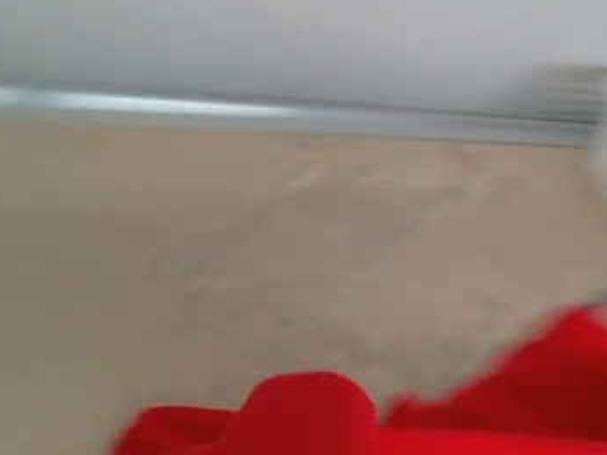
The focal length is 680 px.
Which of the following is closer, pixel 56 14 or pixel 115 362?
pixel 115 362

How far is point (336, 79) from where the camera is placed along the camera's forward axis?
2.404 ft

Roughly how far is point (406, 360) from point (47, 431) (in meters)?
0.259

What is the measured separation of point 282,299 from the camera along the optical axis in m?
0.527

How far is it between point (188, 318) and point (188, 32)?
0.291m

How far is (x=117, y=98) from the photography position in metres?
0.619

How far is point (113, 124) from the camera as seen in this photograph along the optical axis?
0.593m

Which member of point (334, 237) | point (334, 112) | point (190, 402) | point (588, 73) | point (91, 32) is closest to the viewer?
point (190, 402)

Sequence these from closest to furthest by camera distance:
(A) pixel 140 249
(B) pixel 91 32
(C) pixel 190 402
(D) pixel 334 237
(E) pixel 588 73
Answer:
(C) pixel 190 402 < (A) pixel 140 249 < (D) pixel 334 237 < (B) pixel 91 32 < (E) pixel 588 73

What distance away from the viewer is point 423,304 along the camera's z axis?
56.0 centimetres

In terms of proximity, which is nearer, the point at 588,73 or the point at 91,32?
the point at 91,32

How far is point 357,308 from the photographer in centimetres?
54.1

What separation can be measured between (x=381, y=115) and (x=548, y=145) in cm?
20.1

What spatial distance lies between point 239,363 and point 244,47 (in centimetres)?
33.2

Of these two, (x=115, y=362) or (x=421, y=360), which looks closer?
(x=115, y=362)

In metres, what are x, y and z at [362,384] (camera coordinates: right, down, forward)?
(0.044, 0.118, 0.500)

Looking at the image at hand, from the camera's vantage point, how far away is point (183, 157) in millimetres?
590

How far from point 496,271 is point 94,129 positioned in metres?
0.369

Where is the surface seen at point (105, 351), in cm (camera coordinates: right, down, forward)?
(-13.3, 8.4, 46.5)

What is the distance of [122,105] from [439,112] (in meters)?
0.326

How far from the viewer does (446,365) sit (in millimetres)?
531

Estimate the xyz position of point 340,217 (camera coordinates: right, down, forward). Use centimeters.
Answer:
(3.3, -0.8, 59.6)

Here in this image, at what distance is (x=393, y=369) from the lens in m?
0.515
